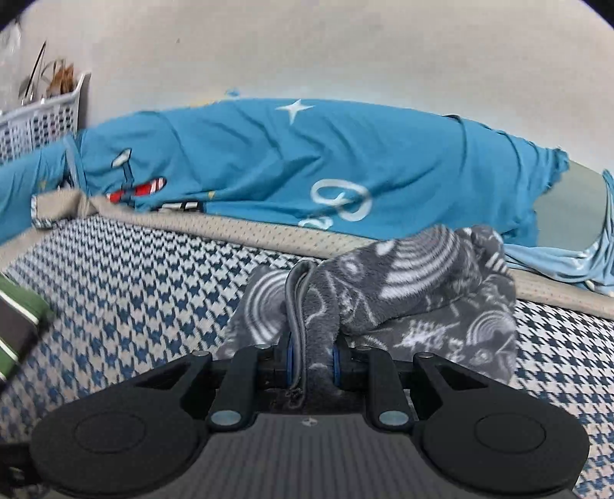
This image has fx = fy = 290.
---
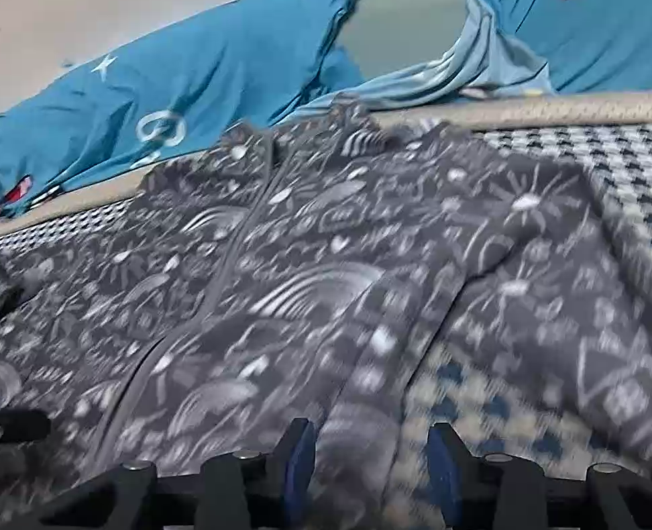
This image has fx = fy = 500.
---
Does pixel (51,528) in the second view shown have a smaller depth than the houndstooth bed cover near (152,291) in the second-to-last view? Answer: Yes
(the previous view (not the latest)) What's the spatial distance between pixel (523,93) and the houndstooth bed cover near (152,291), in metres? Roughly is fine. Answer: 0.54 m
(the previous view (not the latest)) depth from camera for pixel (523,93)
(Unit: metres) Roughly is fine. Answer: 0.26 m
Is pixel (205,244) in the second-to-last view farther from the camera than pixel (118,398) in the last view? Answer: Yes
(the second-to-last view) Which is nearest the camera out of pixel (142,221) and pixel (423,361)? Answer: Pixel (423,361)
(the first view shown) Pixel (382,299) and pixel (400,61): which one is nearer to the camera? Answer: Pixel (382,299)
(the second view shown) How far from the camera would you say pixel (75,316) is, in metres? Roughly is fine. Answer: 0.38 m
